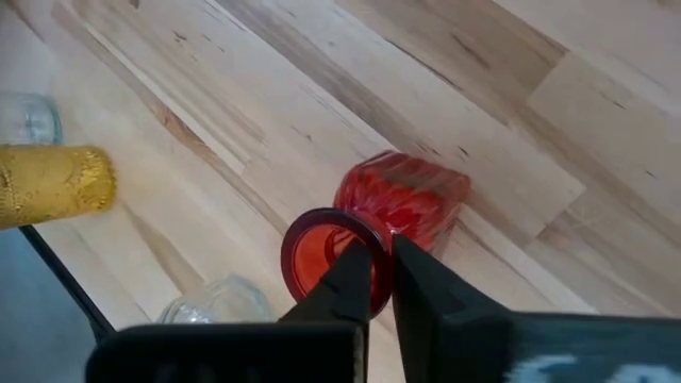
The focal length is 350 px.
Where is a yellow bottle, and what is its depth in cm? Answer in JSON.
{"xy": [57, 179], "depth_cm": 26.9}
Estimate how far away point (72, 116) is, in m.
0.32
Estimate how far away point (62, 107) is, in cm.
32.3
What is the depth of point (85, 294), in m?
0.35
